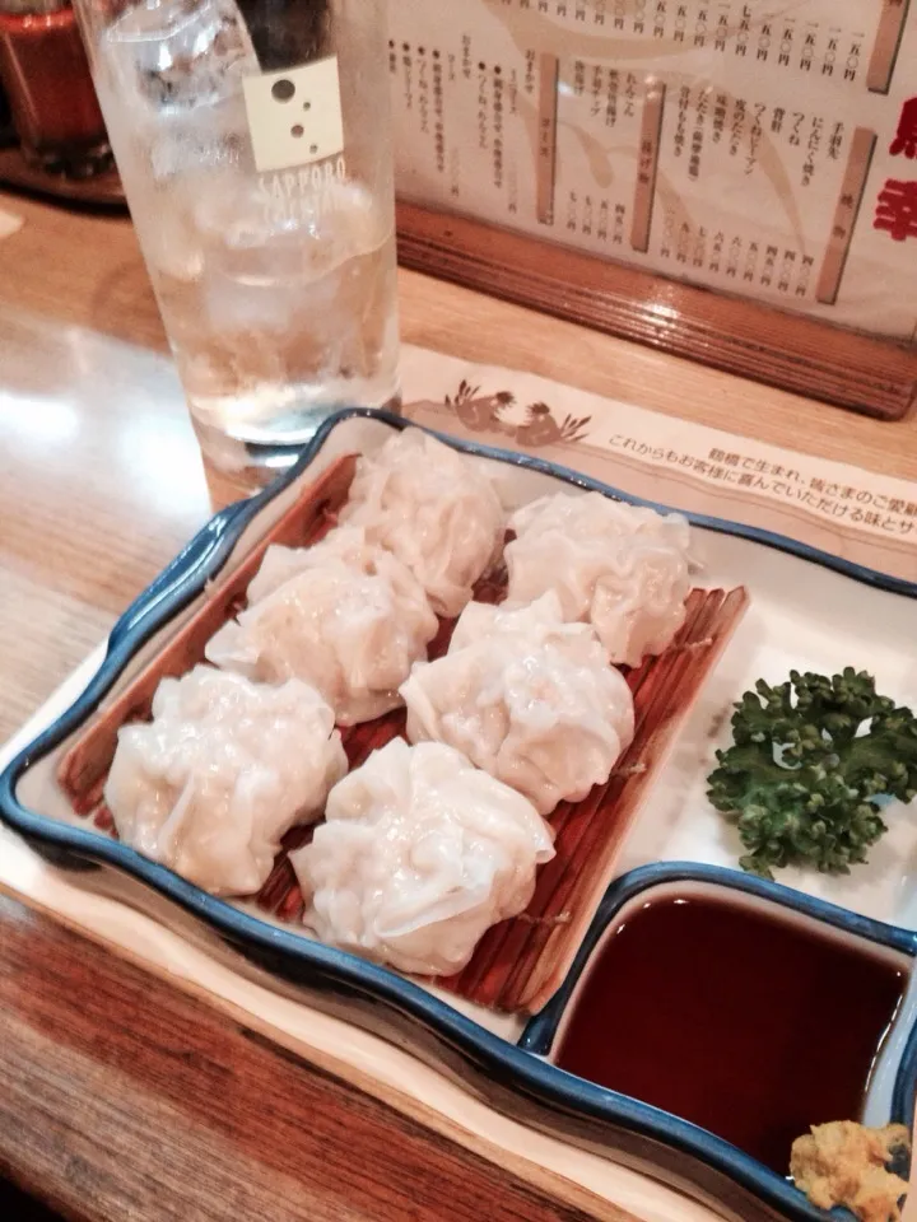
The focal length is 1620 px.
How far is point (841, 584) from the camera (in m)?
0.364
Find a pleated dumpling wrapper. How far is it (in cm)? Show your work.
Location: (420, 858)
Edge pixels: (306, 909), (535, 810)
Apparent size = √((535 − 306)² + (909 − 810)²) = 249 px
Real size ≈ 4.7 cm
Distance from the camera = focal length × real size ÷ apparent size = 1620 × 4.7 ÷ 249 = 30.6 cm
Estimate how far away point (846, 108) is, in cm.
41.1
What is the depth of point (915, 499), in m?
0.405
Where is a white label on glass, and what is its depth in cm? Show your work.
Location: (294, 115)
Edge pixels: (263, 173), (331, 55)
Apparent size = √((331 − 263)² + (173 − 55)²) = 136 px
Real size ≈ 3.0 cm
Distance from the camera = focal length × real size ÷ apparent size = 1620 × 3.0 ÷ 136 = 35.7 cm
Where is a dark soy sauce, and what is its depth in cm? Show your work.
Location: (734, 1021)
Edge pixels: (578, 998), (881, 1039)
Apparent size = √((881 − 578)² + (1039 − 998)²) = 306 px
Real size ≈ 5.6 cm
Distance from the camera = focal length × real size ÷ apparent size = 1620 × 5.6 ÷ 306 = 29.6 cm
